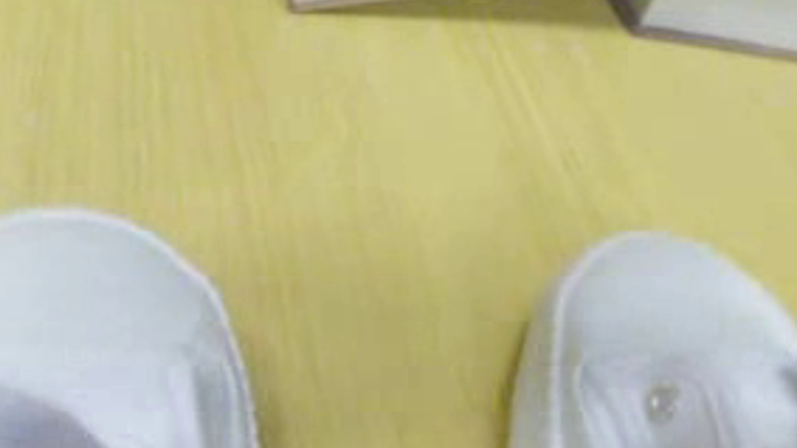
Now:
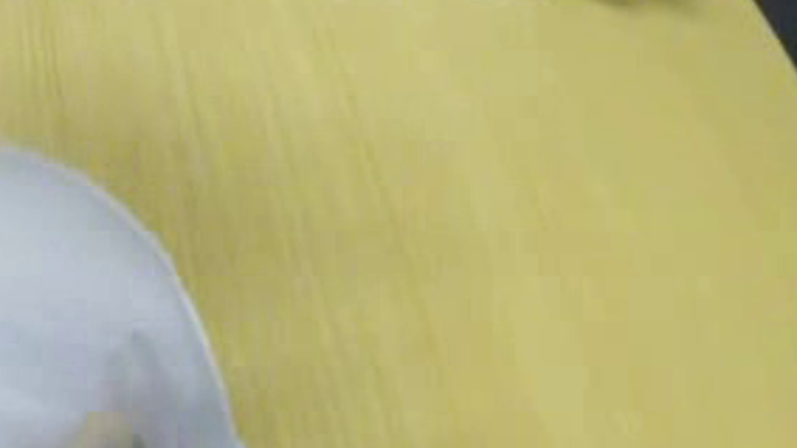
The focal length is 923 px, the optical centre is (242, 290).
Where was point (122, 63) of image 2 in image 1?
[667, 160]
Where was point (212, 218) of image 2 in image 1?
[760, 277]
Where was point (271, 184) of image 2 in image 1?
[788, 250]
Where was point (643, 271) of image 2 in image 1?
out of view
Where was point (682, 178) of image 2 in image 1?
out of view
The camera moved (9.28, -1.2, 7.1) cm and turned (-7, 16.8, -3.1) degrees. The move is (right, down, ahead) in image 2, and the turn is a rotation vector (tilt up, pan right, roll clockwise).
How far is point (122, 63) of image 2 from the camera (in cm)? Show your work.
Same point in image 1: (667, 160)
Lens distortion: too large to triangulate
Depth by eye ≈ 24.1 cm
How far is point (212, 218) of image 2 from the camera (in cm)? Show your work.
Same point in image 1: (760, 277)
Lens distortion: too large to triangulate
Depth by eye ≈ 23.1 cm
